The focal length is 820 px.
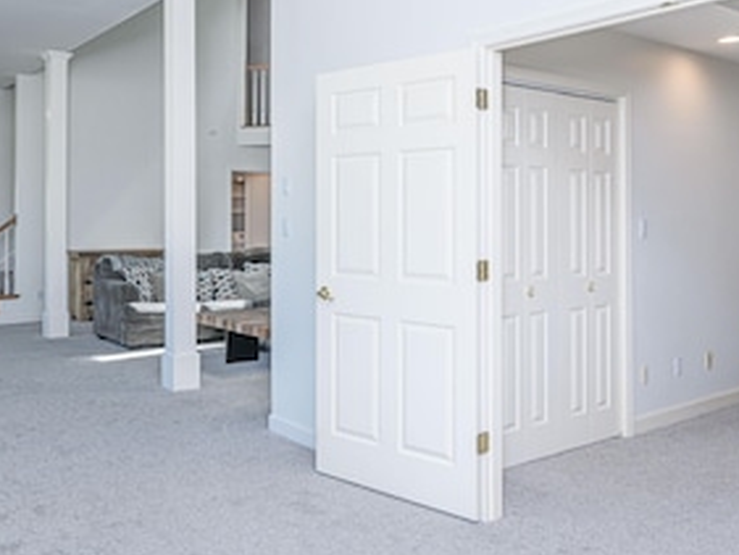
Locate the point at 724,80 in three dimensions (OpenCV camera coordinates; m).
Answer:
(2.41, -1.38, 5.89)

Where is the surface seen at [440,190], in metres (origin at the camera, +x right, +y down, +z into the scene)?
(0.29, -0.38, 3.59)

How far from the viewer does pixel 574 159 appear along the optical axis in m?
4.70

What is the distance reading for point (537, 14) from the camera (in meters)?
3.21

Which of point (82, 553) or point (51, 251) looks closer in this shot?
point (82, 553)

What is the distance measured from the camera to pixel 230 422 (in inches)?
199

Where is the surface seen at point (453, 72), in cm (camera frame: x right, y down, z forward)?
(35, -89, 352)

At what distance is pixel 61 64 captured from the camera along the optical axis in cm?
800

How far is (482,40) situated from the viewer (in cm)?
343

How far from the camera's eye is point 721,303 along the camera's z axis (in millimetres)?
5865

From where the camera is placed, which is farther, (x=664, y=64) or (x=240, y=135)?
(x=240, y=135)

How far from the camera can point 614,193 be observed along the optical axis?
16.4ft

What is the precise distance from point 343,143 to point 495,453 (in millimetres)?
1573

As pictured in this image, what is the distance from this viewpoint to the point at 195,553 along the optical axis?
3124mm

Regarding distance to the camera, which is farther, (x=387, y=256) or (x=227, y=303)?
(x=227, y=303)

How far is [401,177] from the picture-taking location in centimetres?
373

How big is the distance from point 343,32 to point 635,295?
2.35 metres

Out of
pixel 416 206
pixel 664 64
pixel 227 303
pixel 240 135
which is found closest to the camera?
pixel 416 206

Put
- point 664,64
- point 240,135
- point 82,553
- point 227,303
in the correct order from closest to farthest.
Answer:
point 82,553 < point 664,64 < point 227,303 < point 240,135

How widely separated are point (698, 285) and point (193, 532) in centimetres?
379

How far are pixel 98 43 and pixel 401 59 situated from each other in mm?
6586

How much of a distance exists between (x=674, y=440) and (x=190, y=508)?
2859 mm

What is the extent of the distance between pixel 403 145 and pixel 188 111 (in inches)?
103
